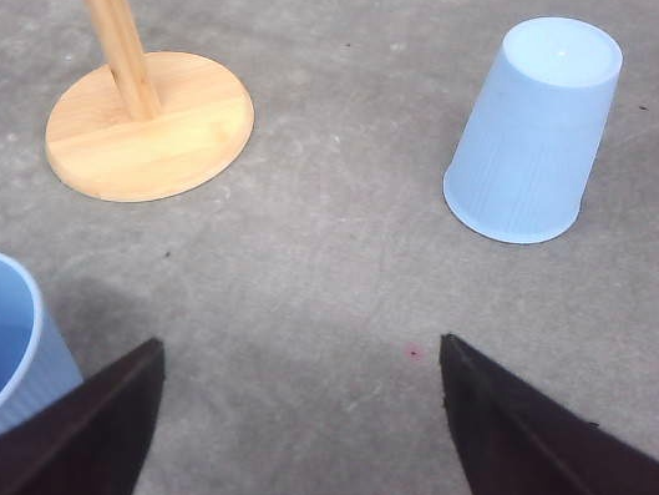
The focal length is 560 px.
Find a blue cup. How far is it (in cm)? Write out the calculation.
Location: (516, 178)
Edge pixels: (496, 238), (569, 19)
Span in pixels = √((569 − 496)² + (238 − 19)²) = 231 px
Actual span ≈ 12.6 cm
Depth = focal length × actual span / span in pixels = 560 × 12.6 / 231 = 30.5 cm
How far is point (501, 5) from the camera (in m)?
0.499
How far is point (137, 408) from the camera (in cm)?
10.6
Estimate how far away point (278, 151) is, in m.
0.402
